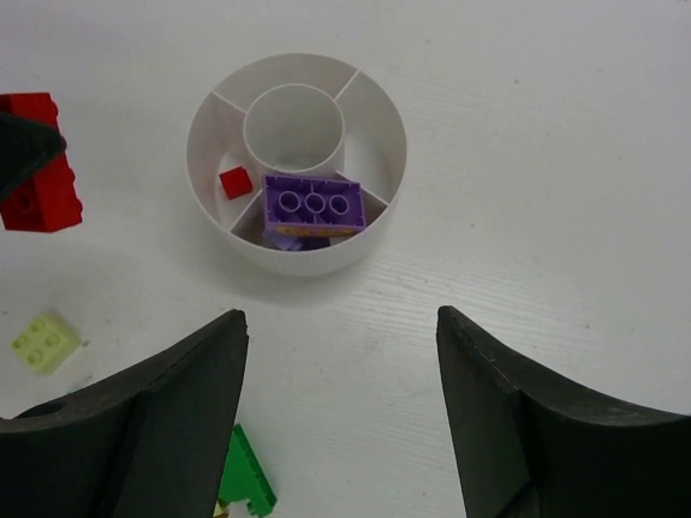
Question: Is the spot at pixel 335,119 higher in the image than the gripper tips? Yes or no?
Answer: yes

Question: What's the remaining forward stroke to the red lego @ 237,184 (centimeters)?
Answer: 19.6 cm

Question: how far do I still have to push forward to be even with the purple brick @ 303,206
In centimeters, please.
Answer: 12.6 cm

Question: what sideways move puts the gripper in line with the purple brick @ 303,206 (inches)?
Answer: 1.1 in to the left

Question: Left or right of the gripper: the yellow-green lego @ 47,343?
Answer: left

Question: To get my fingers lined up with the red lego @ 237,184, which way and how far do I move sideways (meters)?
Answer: 0.086 m to the left

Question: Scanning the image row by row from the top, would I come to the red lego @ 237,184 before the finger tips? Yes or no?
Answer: yes

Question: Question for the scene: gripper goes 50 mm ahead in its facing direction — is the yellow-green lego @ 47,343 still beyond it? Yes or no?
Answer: yes

